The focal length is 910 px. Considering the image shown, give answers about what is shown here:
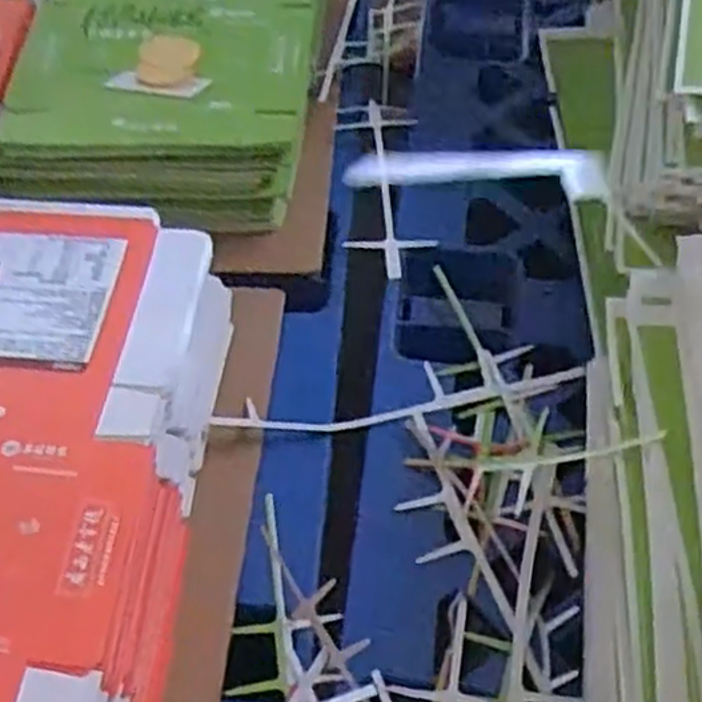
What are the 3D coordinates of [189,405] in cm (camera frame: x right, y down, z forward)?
(-13.6, 4.6, 76.1)

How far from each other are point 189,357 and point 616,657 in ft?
1.319

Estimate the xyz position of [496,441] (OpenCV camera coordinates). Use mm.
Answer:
(129, 82, 826)

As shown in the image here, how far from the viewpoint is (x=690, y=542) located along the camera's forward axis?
1.914 feet

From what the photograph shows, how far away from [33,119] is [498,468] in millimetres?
548

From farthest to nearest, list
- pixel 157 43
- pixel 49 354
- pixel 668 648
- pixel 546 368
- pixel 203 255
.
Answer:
pixel 157 43
pixel 546 368
pixel 203 255
pixel 49 354
pixel 668 648

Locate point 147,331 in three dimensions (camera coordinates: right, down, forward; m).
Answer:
(-0.162, -0.015, 0.725)

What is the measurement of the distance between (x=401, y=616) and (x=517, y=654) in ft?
0.316

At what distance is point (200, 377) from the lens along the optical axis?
0.792 meters

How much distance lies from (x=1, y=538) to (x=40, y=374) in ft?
0.464

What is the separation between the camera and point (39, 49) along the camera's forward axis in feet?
3.128

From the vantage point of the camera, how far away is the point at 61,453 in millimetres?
639

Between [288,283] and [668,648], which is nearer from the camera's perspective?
[668,648]

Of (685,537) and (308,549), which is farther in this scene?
(308,549)

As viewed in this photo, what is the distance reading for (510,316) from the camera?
0.941 metres

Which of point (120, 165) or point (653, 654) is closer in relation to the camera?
point (653, 654)

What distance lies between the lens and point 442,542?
30.27 inches

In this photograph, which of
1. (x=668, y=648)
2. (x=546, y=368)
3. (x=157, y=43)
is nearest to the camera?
(x=668, y=648)

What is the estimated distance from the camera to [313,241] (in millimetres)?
988

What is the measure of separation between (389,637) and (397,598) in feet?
0.113

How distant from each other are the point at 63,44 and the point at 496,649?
28.30 inches

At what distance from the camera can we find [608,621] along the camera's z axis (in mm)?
654

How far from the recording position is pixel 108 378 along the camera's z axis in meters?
0.695
